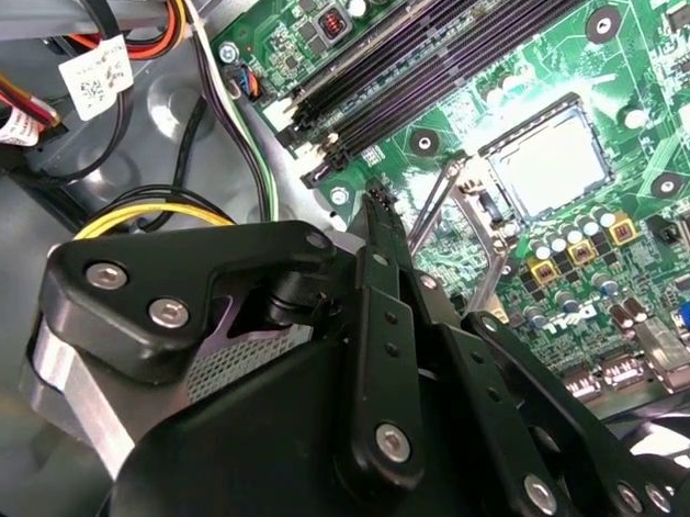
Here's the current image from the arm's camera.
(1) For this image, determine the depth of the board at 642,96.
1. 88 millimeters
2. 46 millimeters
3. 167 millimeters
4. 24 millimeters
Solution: 3.
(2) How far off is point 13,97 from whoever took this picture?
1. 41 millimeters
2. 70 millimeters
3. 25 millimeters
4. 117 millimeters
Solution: 4.
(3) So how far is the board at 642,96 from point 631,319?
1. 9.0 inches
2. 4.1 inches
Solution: 2.
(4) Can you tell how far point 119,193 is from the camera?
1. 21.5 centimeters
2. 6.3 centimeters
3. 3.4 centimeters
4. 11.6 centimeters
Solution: 1.
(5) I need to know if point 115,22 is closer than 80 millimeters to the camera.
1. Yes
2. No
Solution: 2.
